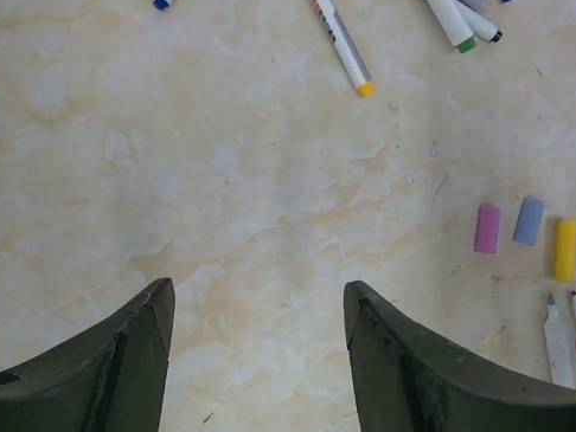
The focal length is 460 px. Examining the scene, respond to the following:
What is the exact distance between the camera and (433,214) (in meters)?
0.310

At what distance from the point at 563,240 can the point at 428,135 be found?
0.114m

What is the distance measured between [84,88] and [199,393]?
20.0cm

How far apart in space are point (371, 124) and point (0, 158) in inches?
8.93

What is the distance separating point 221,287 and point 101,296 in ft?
0.239

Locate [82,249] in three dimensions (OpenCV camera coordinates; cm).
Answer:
(-12.4, 2.0, 27.1)

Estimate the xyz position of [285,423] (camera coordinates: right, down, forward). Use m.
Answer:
(-0.002, 0.134, 0.294)

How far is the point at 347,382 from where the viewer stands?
0.301 m

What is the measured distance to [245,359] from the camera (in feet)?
0.949

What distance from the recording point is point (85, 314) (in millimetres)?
272

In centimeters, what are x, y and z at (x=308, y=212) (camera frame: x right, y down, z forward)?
(1.3, -0.2, 29.5)

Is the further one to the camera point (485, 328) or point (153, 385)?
point (485, 328)

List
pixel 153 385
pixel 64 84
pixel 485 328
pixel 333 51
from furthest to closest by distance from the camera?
pixel 485 328
pixel 333 51
pixel 64 84
pixel 153 385

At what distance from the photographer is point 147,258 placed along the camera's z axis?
278 mm

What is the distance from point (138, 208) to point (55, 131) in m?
0.066

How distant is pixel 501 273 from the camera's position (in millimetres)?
319

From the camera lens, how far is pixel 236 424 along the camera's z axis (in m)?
0.289

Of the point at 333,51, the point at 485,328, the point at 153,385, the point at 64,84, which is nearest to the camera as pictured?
the point at 153,385

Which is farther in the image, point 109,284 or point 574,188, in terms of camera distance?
point 574,188

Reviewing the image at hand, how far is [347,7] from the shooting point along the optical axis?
0.298 meters

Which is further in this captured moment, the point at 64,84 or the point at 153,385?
the point at 64,84

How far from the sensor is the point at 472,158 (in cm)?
31.4

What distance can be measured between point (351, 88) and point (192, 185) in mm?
118
